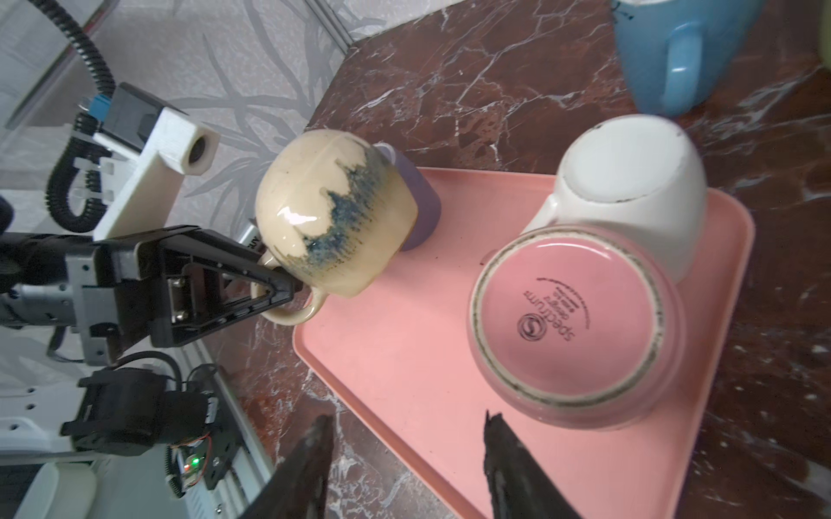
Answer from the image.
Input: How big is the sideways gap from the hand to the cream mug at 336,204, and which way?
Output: Left: 3.9 centimetres.
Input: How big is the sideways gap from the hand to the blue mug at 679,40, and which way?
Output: Right: 16.7 centimetres.
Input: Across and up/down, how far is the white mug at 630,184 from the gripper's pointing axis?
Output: Right: 11.2 centimetres and up: 5.5 centimetres.
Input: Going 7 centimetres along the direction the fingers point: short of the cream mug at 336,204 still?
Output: Yep.
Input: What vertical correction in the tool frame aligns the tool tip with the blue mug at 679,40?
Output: Up: 12.0 centimetres.
